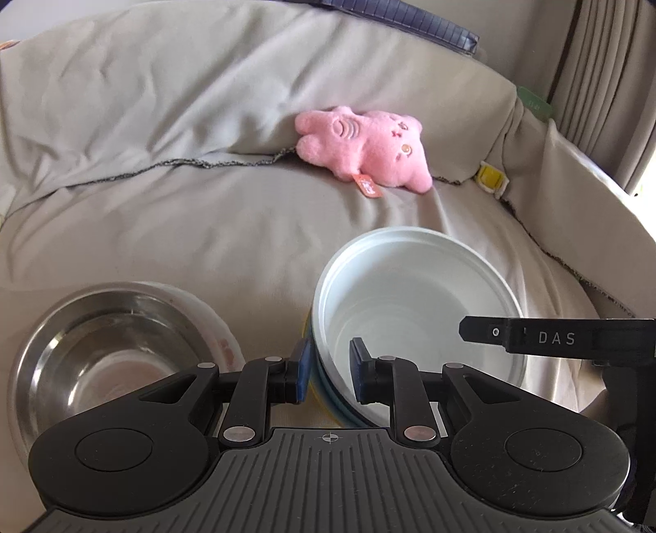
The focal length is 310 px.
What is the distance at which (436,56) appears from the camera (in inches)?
18.70

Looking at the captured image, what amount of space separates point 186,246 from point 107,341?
15.0cm

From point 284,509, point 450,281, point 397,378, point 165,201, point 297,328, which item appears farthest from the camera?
point 165,201

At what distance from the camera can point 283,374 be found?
0.101 meters

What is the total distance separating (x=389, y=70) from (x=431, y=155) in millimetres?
209

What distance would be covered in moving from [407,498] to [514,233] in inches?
24.24

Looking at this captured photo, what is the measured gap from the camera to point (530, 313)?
37.9 cm

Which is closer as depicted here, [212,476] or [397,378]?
[212,476]

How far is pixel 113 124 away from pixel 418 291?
49.8cm

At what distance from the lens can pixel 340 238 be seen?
38.3cm

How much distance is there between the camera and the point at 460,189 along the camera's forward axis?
23.04 inches

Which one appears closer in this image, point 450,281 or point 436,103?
point 450,281

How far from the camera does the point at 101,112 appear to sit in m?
0.333

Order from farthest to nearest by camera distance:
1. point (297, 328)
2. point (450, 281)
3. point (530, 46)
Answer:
point (530, 46) > point (297, 328) > point (450, 281)

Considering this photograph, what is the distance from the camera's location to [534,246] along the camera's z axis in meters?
0.518

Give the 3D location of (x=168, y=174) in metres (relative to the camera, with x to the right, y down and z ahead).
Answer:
(-0.245, -0.148, 0.406)

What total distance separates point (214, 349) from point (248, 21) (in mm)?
459

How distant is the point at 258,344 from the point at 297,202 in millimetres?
222

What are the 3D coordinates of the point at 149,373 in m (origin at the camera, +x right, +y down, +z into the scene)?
(-0.144, 0.082, 0.205)

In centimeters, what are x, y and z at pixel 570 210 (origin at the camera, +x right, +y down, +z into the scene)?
(49.8, -12.3, 47.8)

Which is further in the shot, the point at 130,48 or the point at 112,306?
the point at 130,48

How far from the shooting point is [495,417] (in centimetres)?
6.1

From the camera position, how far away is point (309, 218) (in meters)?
0.397
